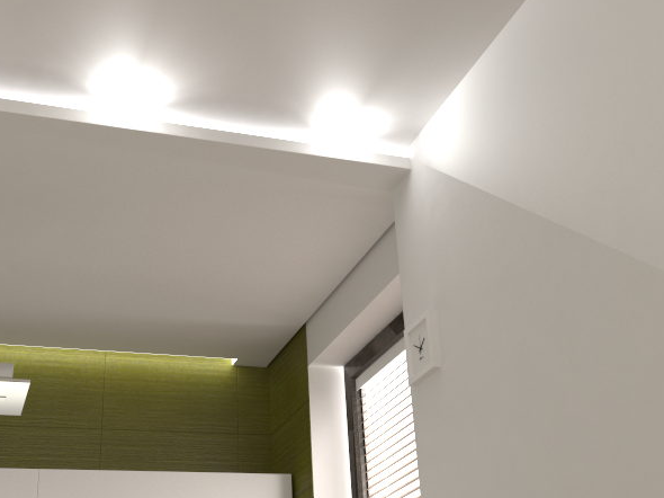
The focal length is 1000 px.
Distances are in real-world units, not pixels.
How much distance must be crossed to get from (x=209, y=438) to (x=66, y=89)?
2.24 metres

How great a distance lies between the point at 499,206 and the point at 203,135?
3.11 ft

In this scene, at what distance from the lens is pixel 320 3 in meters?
2.62

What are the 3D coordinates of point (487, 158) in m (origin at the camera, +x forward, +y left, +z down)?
(2.77, -0.44, -0.25)

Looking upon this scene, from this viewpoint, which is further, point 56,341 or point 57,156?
point 56,341

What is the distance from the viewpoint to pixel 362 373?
425 centimetres

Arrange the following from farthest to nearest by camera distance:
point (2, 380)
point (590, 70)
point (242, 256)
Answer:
point (242, 256) → point (2, 380) → point (590, 70)

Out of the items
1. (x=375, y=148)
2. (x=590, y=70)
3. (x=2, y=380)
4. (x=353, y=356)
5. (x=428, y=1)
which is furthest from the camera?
(x=353, y=356)

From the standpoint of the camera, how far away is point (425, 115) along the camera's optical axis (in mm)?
3138

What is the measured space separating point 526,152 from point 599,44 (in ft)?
1.23

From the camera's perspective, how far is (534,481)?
239 cm

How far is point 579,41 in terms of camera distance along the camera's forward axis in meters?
2.38

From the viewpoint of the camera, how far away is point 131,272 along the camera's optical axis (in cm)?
386

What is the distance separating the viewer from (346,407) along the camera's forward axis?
439 centimetres

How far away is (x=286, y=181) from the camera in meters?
3.30

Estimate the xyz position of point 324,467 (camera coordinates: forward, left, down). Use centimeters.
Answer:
(424, 3, 92)

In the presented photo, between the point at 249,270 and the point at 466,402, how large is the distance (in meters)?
1.40

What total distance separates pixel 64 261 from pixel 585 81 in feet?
7.14

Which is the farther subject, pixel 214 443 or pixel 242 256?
pixel 214 443

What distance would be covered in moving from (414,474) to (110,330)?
344 inches

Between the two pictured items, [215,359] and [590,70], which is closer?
[590,70]

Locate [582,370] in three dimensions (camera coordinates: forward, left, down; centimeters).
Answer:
(224, -56, 27)

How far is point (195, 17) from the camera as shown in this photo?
8.69 ft
